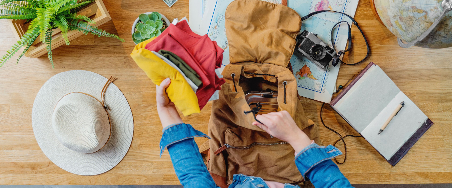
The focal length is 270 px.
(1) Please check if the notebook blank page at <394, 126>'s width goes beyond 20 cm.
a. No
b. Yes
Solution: a
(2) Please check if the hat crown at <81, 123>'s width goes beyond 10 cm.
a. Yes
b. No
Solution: a
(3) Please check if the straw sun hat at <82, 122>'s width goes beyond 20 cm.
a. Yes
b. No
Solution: a
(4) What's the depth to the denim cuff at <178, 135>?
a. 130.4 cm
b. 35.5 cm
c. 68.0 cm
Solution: c
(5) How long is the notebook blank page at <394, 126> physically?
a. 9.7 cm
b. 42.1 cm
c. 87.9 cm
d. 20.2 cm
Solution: d
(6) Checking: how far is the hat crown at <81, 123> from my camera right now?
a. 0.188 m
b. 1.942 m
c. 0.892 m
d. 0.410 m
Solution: c
